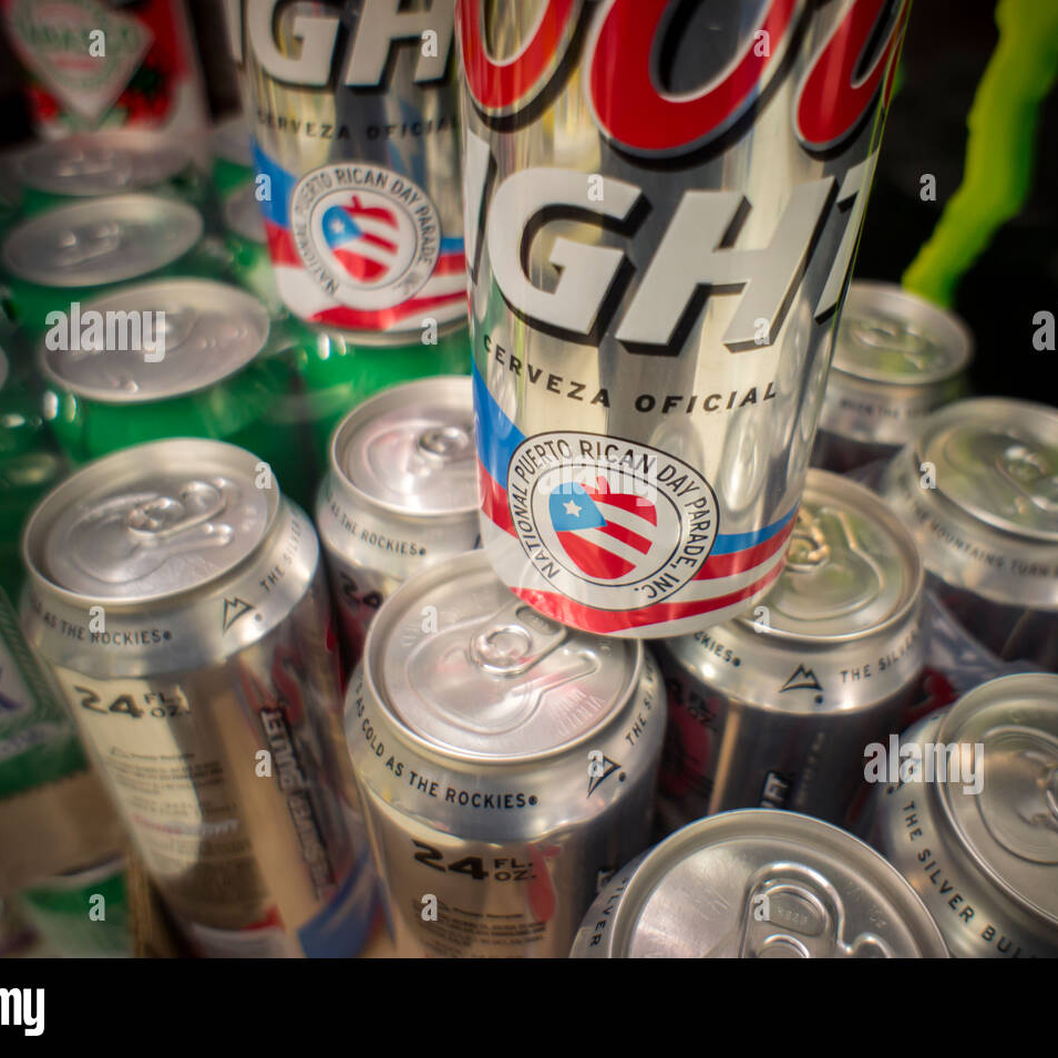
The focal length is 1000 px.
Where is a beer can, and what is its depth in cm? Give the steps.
Pixel: (204, 688)
Edges: (122, 451), (299, 952)
Size in the image = √((299 − 122)² + (952 − 451)²) = 531 px
Real size ≈ 12.7 cm
Depth = focal length × real size / size in the image = 1000 × 12.7 / 531 = 23.9 cm
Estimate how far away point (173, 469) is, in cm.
25.9
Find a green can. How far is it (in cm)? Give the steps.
Pixel: (175, 375)
Edges: (37, 351), (299, 400)
Size in the image = √((299 − 37)² + (400 − 351)²) = 267 px
Real size ≈ 7.4 cm
Depth = focal length × real size / size in the image = 1000 × 7.4 / 267 = 27.7 cm
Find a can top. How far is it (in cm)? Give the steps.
Pixel: (778, 879)
Edges: (627, 890), (922, 902)
Size in the image = √((922 − 627)² + (902 − 890)²) = 295 px
Real size ≈ 5.6 cm
Depth = focal length × real size / size in the image = 1000 × 5.6 / 295 = 19.0 cm
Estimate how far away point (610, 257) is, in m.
0.167
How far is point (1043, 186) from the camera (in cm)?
33.1
